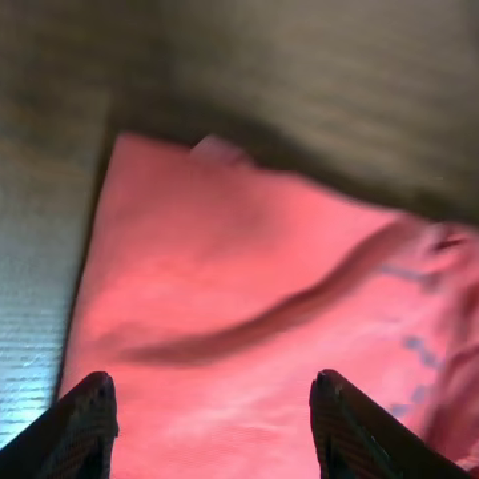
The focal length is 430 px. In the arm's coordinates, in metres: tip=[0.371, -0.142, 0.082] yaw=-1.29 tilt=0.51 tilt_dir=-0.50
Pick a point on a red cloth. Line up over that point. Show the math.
Red cloth: at (262, 281)
Where the gripper would land: (136, 304)
Offset right in the image ≈ 0.056 m
Offset up in the image ≈ 0.006 m
Image right, in the arm's axes = (cos(yaw), sin(yaw)) = (cos(-1.29), sin(-1.29)) = (0.277, -0.961)
Image up, in the arm's axes = (-sin(yaw), cos(yaw)) = (0.961, 0.277)
Move = offset right × image right + offset up × image up = 0.056 × (0.277, -0.961) + 0.006 × (0.961, 0.277) = (0.021, -0.052) m
Target = tip + move = (0.371, -0.142) + (0.021, -0.052) = (0.392, -0.194) m
Length of the move = √(0.021² + (-0.052)²) = 0.056 m
Lined up already (within 0.02 m)? 0.056 ≥ 0.02, so no
